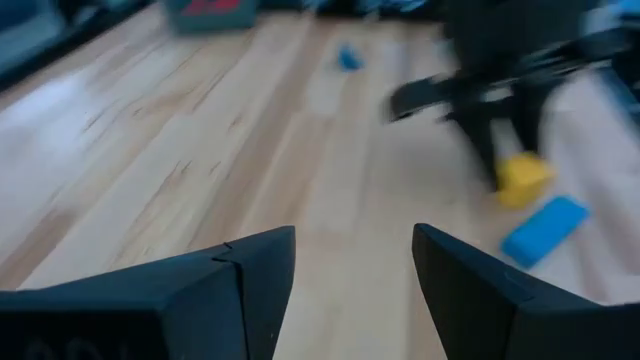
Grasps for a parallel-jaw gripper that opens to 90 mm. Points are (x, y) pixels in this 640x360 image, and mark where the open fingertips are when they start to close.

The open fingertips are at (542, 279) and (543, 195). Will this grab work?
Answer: No

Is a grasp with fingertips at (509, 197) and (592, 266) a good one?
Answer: No

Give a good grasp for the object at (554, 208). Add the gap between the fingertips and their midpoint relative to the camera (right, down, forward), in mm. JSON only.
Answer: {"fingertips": [[491, 224], [602, 233]], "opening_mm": 85, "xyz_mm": [176, 36, 254]}

